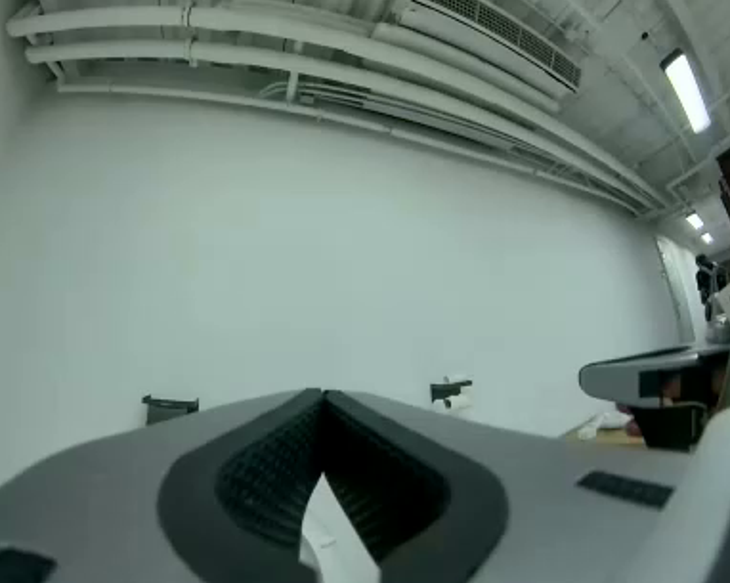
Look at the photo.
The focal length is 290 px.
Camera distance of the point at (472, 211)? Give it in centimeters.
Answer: Somewhere near 169.0 centimeters.
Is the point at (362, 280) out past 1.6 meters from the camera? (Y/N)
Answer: N
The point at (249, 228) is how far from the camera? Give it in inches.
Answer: The depth is 44.1 inches.
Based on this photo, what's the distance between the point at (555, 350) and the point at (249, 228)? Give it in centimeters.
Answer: It's about 188.0 centimeters.
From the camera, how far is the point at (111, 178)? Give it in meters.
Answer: Roughly 0.903 meters from the viewpoint.
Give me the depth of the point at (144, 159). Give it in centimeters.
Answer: Around 98.2 centimeters.
